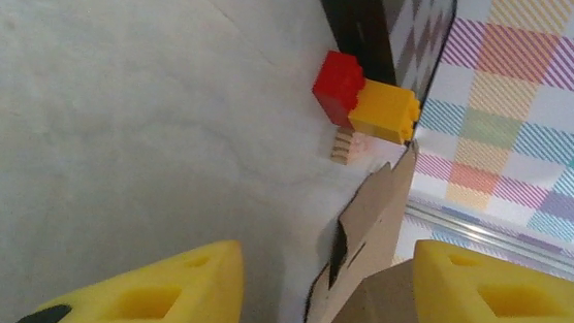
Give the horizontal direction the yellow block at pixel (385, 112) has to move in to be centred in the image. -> left
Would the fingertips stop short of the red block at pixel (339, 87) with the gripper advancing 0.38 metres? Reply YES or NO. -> NO
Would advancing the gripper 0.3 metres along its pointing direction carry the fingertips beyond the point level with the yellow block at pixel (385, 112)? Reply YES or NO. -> YES
